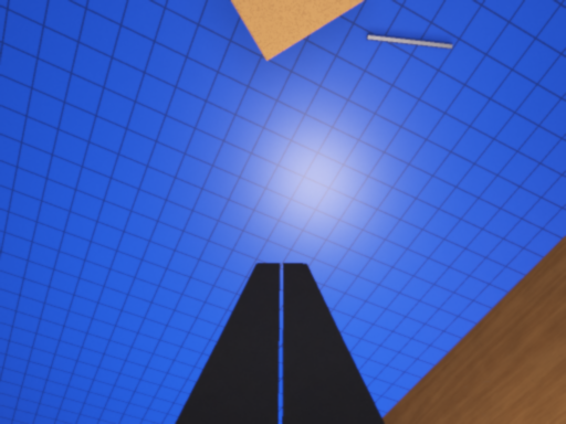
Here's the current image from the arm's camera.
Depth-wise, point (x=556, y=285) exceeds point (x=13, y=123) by 15 in.
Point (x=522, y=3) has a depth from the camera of 12 in.
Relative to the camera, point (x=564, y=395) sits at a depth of 25 in.
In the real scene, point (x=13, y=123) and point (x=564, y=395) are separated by 30 in, point to point.
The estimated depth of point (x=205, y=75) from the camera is 13 in.
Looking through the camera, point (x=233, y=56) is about 13 in away.
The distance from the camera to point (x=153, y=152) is 14 in.
